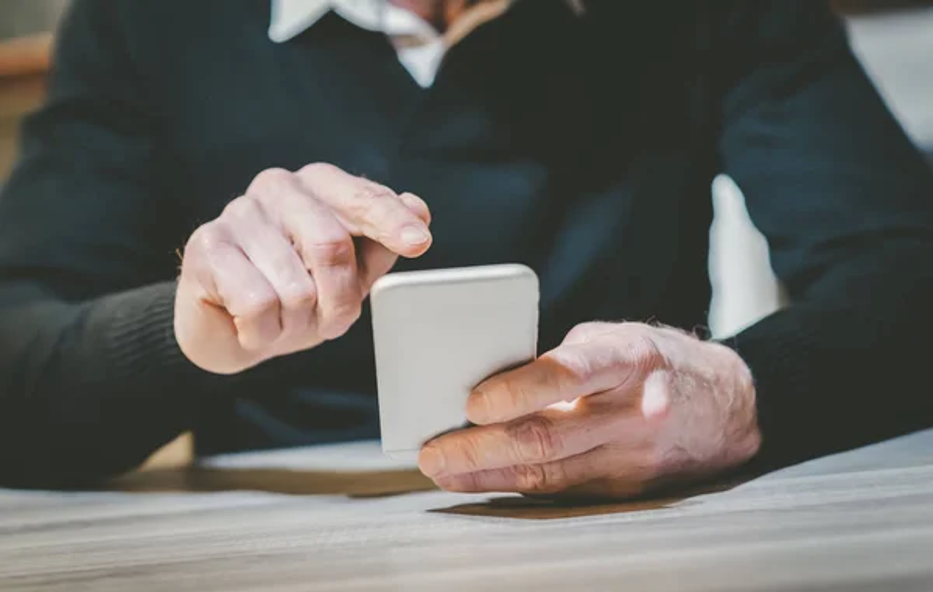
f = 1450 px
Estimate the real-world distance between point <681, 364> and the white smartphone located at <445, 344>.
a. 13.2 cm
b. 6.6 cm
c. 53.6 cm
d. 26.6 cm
a
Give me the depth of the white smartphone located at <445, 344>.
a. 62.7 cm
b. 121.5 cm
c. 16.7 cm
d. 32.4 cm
a
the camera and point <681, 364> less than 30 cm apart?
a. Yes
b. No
b
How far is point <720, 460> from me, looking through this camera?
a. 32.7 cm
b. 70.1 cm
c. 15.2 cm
b
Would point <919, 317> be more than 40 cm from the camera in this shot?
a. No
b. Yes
b
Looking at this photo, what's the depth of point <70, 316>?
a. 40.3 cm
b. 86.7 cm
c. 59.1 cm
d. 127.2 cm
b
